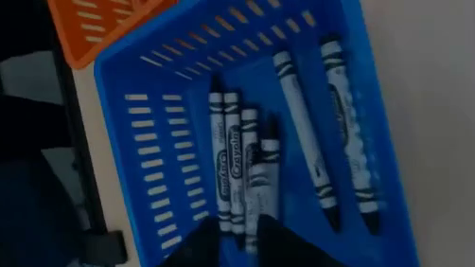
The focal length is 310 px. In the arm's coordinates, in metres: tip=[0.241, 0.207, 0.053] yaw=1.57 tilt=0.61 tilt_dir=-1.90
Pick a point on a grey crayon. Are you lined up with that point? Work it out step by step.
Grey crayon: pixel (256, 193)
Spot straight below the gripper: (296, 190)
Offset right in the picture ≈ -0.018 m
Offset up in the picture ≈ -0.002 m
Picture right, in the arm's axes = (cos(yaw), sin(yaw)) = (cos(1.57), sin(1.57)) = (0.001, 1.000)
Picture up, in the arm's axes = (-sin(yaw), cos(yaw)) = (-1.000, 0.001)
Move = offset right · picture right + offset up · picture up = -0.018 · (0.001, 1.000) + (-0.002) · (-1.000, 0.001) = (0.002, -0.018) m
New position = tip + move = (0.241, 0.207) + (0.002, -0.018) = (0.243, 0.189) m
Length of the move = √(0.002² + (-0.018)²) = 0.018 m
Lined up (within 0.02 m)? 0.018 < 0.02, so yes
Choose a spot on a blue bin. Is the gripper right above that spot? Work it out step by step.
Blue bin: pixel (382, 189)
Spot straight below the gripper: (296, 190)
Offset right in the picture ≈ 0.043 m
Offset up in the picture ≈ 0.016 m
Picture right, in the arm's axes = (cos(yaw), sin(yaw)) = (cos(1.57), sin(1.57)) = (0.001, 1.000)
Picture up, in the arm's axes = (-sin(yaw), cos(yaw)) = (-1.000, 0.001)
Move = offset right · picture right + offset up · picture up = 0.043 · (0.001, 1.000) + 0.016 · (-1.000, 0.001) = (-0.016, 0.043) m
New position = tip + move = (0.241, 0.207) + (-0.016, 0.043) = (0.225, 0.250) m
Length of the move = √((-0.016)² + 0.043²) = 0.046 m
Lined up (within 0.02 m)? 0.046 ≥ 0.02, so no
